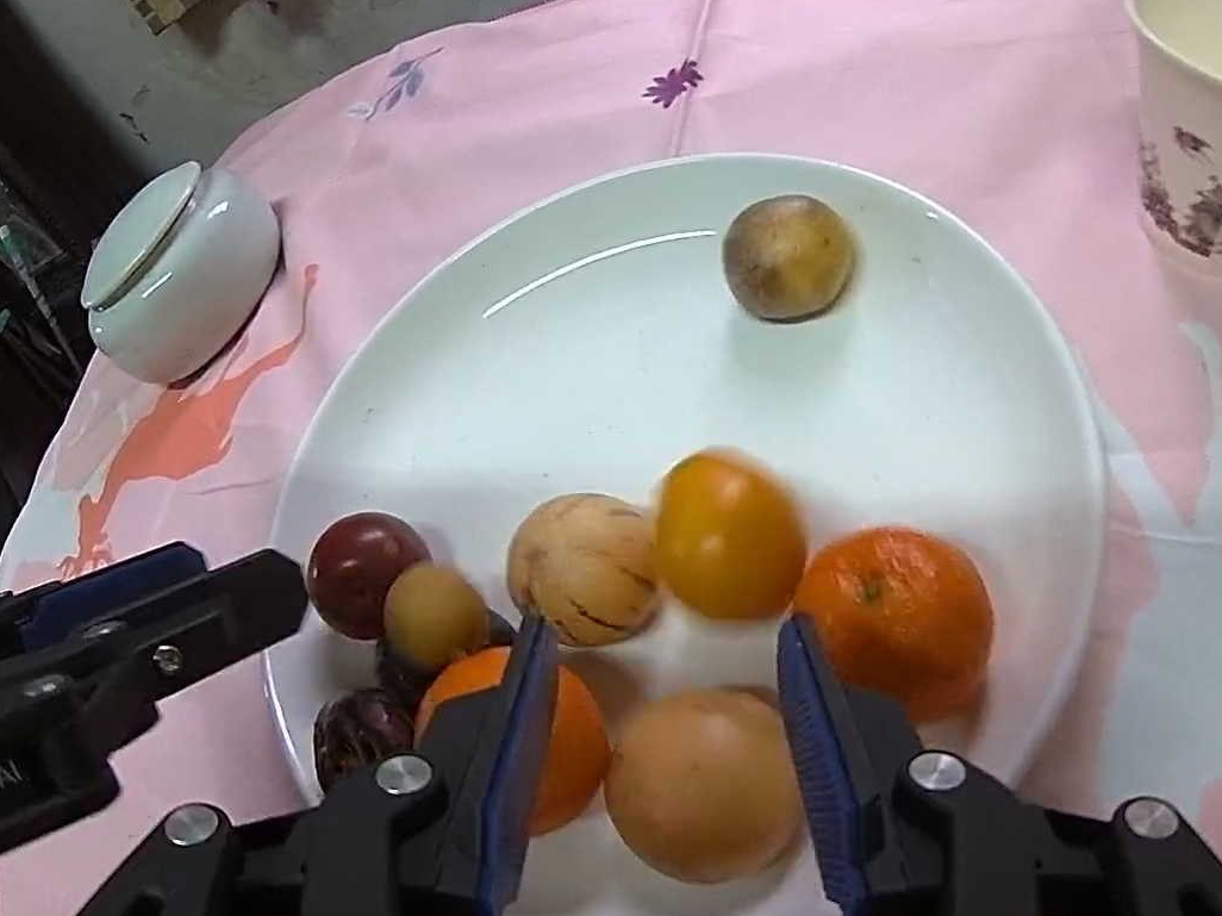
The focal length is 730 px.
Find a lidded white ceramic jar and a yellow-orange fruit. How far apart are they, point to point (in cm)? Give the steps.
Lidded white ceramic jar: pixel (181, 280), depth: about 32.6 cm
Yellow-orange fruit: pixel (729, 548), depth: about 16.9 cm
Difference in the image plane: about 30.3 cm
Depth difference = 32.6 - 16.9 = 15.7 cm
Straight-line distance = sqrt(difference in the image plane^2 + depth difference^2) = sqrt(30.3^2 + 15.7^2) = 34.1 cm
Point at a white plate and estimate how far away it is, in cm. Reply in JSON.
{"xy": [397, 363], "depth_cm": 26.5}
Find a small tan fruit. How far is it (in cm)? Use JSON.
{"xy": [432, 618], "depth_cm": 17.6}
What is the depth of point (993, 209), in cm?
23.1
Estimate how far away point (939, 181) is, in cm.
24.3
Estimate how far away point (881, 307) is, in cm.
22.3
